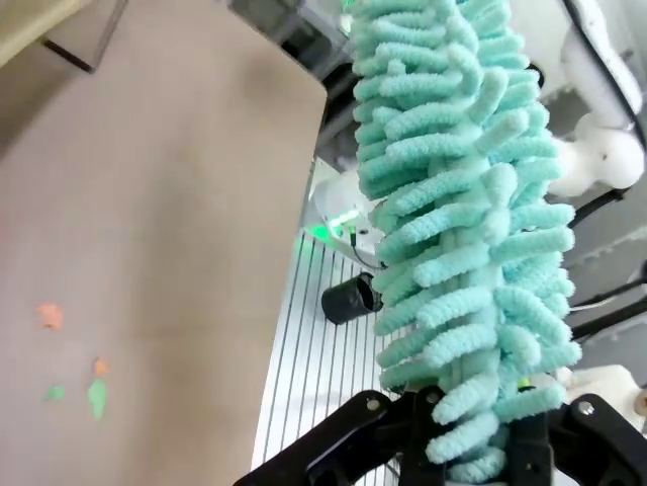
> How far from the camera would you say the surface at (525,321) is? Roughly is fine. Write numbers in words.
Nine centimetres.
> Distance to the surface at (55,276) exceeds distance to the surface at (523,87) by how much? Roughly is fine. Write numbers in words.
Twelve centimetres.
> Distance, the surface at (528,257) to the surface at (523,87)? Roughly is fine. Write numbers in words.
Six centimetres.
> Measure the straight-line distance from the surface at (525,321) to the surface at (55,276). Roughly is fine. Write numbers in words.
Thirty centimetres.
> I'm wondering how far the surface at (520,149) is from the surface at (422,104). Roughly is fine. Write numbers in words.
Four centimetres.
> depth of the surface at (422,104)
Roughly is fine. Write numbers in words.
Eleven centimetres.
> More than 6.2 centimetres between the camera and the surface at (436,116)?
Yes.
